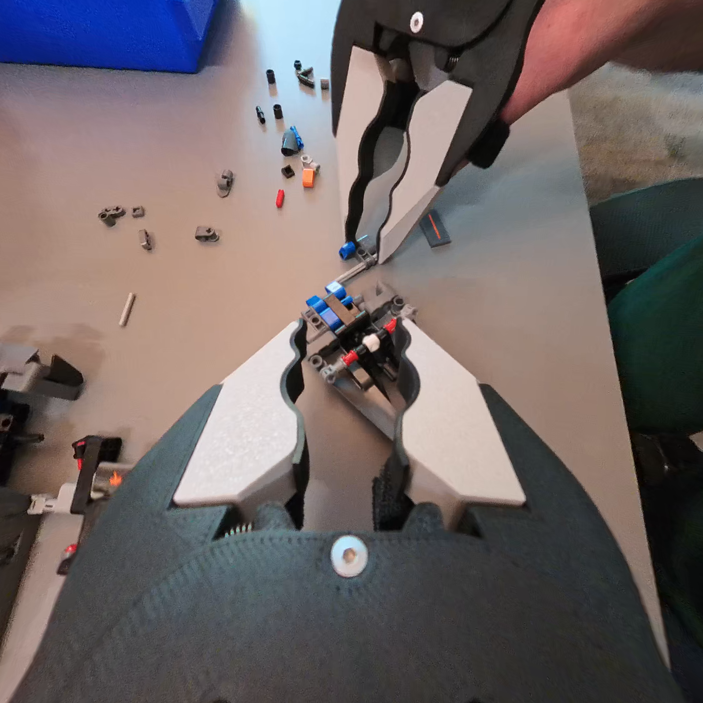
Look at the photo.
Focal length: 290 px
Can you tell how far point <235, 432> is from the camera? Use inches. 3.0 inches
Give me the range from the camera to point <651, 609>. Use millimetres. 153 millimetres
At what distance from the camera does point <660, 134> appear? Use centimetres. 130.0 centimetres
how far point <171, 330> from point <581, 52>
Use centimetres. 26.9 centimetres
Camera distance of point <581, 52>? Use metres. 0.139 metres
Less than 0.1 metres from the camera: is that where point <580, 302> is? no
